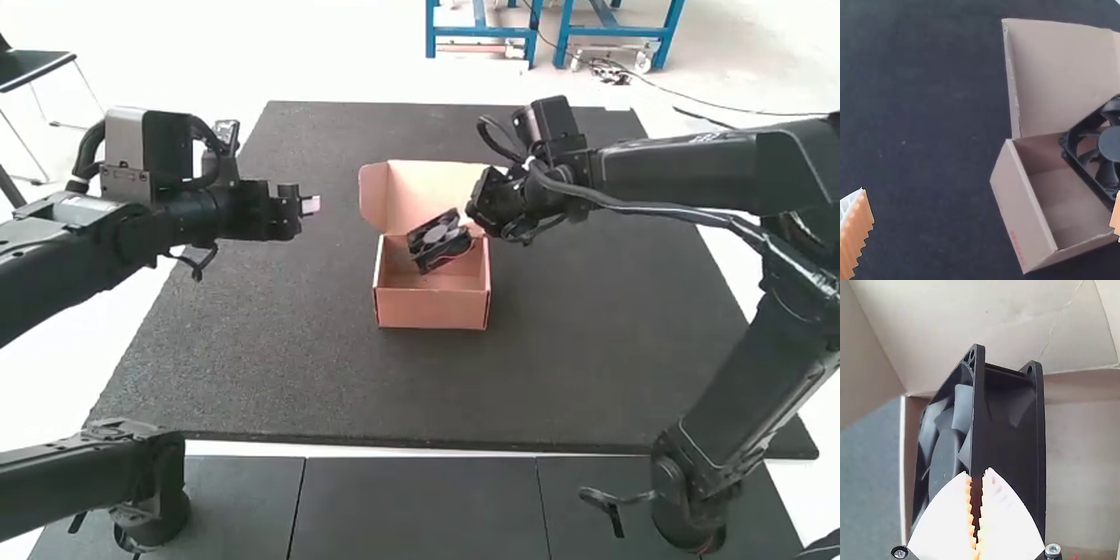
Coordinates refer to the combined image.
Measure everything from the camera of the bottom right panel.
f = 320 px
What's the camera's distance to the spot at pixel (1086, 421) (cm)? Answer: 24.3 centimeters from the camera.
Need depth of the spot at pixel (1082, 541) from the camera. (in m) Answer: Estimated at 0.234 meters.
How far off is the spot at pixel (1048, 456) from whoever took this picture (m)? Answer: Roughly 0.262 meters.
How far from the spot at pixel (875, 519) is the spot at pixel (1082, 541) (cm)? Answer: Around 29.7 centimeters.
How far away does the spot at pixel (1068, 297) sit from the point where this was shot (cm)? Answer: 13.9 centimeters from the camera.
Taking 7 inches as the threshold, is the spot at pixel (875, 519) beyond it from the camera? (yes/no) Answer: yes
